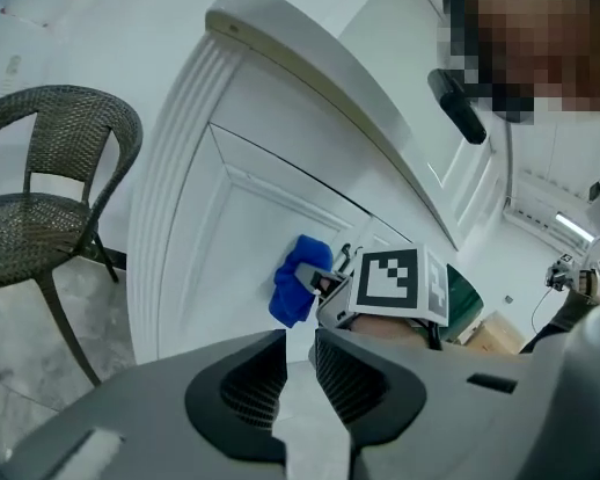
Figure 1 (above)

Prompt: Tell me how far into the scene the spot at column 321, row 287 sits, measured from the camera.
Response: Depth: 20.9 centimeters.

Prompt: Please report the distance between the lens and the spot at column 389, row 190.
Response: 29.0 centimeters, roughly.

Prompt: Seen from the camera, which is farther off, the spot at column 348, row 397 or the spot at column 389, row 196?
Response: The spot at column 389, row 196 is further away.

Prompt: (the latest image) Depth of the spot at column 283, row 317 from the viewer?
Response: It's roughly 27.0 centimeters from the lens.

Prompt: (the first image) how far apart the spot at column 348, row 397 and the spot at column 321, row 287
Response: My estimate is 14.0 centimeters.

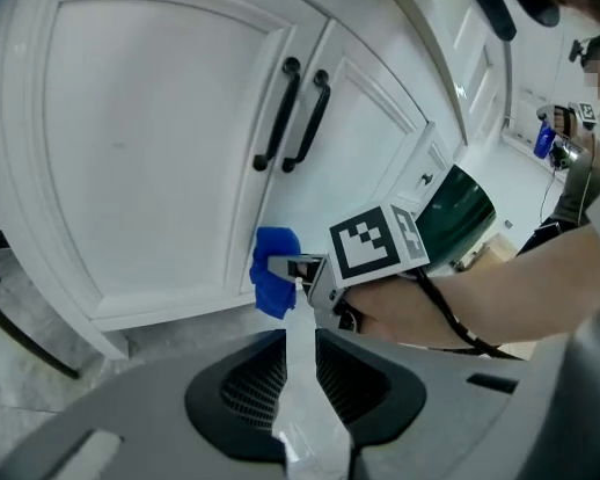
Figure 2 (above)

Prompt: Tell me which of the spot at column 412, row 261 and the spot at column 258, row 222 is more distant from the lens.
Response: The spot at column 258, row 222 is farther.

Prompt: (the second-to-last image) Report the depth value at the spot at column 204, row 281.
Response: Maybe 23.9 centimeters.

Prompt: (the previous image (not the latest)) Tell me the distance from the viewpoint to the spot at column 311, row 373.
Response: Roughly 62.8 centimeters from the viewpoint.

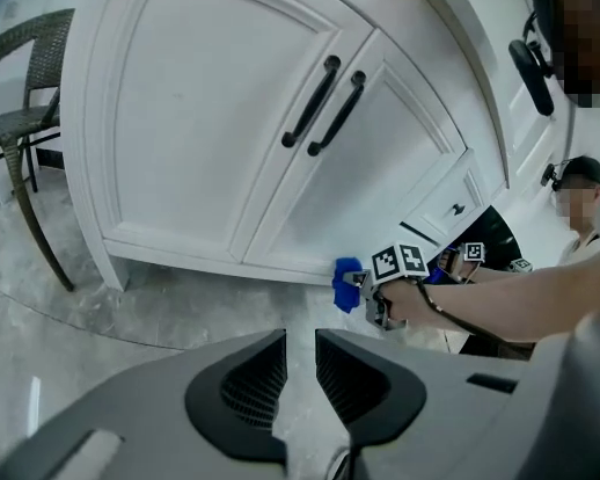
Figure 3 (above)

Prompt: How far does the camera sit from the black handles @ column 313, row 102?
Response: Looks like 16.6 centimeters.

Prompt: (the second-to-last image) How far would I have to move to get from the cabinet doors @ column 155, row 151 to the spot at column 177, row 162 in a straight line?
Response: Roughly 2.5 centimeters.

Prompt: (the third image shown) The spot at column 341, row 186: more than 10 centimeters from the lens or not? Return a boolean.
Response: True

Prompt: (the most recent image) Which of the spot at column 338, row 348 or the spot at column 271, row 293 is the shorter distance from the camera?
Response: The spot at column 338, row 348.

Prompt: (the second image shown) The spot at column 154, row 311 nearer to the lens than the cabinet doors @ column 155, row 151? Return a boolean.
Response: False

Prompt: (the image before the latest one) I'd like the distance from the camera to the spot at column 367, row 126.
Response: 23.3 centimeters or so.

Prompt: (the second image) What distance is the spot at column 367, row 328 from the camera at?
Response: The depth is 16.9 centimeters.

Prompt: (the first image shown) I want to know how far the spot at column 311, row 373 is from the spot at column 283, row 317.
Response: Roughly 57.4 centimeters.

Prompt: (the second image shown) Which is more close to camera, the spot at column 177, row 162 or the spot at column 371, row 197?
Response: The spot at column 177, row 162 is in front.

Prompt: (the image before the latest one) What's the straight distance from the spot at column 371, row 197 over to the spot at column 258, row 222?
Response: About 25.3 centimeters apart.

